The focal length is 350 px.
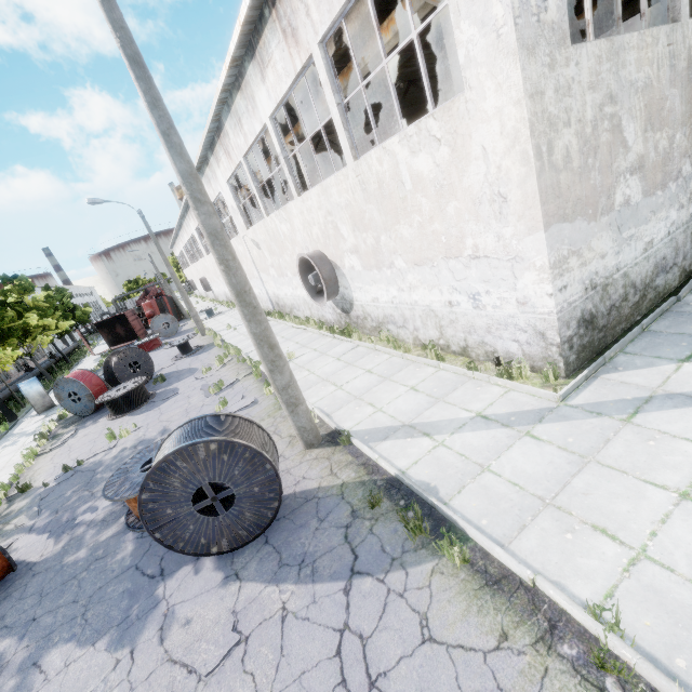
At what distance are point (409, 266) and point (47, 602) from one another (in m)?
10.0

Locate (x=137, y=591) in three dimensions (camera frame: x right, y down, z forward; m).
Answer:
(-3.36, 3.97, 5.58)

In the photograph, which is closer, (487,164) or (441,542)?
(441,542)

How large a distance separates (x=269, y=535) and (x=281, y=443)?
2586mm

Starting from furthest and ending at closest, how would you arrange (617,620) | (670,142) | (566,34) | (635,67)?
1. (670,142)
2. (635,67)
3. (566,34)
4. (617,620)

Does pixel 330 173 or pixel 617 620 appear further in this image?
pixel 330 173

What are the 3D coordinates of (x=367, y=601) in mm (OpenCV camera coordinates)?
(257, 3115, 4215)

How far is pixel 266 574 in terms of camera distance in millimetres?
5047

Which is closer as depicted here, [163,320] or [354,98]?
[354,98]

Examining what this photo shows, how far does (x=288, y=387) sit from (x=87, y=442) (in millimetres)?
10606

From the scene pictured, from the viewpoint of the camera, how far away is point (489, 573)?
4.03 metres

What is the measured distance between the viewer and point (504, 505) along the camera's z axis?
4.75 metres

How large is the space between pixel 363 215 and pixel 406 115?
2486 cm

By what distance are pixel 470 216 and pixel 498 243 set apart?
0.79 m

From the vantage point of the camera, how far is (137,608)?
17.4 feet

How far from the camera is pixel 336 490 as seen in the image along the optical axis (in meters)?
6.12

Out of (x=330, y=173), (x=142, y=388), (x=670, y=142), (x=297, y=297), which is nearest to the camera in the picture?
(x=670, y=142)

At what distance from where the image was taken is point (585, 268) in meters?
6.46

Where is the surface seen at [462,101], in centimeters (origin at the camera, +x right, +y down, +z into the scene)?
(197, -416, 588)

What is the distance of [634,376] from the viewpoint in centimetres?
614

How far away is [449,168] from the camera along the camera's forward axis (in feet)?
22.0

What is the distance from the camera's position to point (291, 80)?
9656mm

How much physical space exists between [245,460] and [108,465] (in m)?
7.79
